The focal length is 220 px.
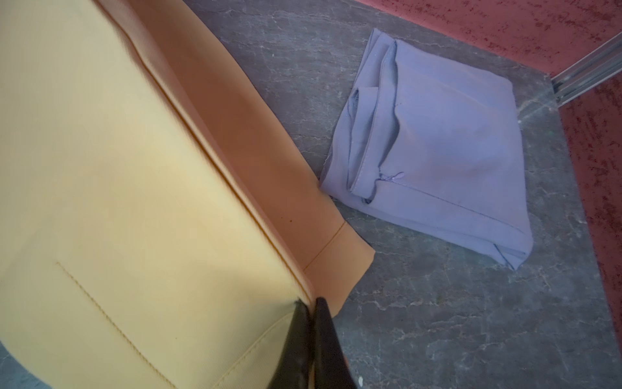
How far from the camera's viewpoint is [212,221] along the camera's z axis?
0.092m

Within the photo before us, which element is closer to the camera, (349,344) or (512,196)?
(349,344)

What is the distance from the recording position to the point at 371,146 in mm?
210

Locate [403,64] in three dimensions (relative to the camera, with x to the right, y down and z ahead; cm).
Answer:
(10.7, -13.0, 24.2)

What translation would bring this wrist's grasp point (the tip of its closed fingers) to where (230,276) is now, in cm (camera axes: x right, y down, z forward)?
(-3.4, -1.5, 0.1)

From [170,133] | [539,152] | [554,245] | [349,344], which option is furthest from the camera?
[539,152]

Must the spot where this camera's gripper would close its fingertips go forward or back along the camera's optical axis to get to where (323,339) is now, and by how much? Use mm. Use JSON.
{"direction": "back", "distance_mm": 25}

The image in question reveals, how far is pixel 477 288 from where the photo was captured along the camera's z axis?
217 millimetres

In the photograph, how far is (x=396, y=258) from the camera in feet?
0.695

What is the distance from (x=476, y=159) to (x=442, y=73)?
105 millimetres

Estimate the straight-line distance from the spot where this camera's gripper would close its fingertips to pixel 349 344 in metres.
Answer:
0.115

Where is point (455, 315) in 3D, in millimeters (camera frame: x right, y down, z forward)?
(140, 110, 205)

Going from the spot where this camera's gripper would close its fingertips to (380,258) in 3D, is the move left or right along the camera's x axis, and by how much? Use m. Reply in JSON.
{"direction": "right", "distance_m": 0.069}

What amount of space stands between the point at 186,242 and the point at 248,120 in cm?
15.3

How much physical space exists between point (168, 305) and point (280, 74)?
241 mm

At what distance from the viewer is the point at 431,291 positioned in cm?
20.8

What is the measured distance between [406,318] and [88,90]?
25.6 centimetres

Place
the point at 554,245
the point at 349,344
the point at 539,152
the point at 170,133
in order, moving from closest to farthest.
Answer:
the point at 170,133 < the point at 349,344 < the point at 554,245 < the point at 539,152

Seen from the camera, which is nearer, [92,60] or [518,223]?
[92,60]

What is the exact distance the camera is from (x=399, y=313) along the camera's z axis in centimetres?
19.6

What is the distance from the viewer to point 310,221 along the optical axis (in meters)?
0.202

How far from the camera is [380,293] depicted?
0.652 feet

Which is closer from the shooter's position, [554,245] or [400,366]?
[400,366]

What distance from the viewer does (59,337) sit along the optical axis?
107 millimetres

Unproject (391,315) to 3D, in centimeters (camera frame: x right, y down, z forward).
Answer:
(7.5, 10.4, 19.5)

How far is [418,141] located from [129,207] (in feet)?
0.748

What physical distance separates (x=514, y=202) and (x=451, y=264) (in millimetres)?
83
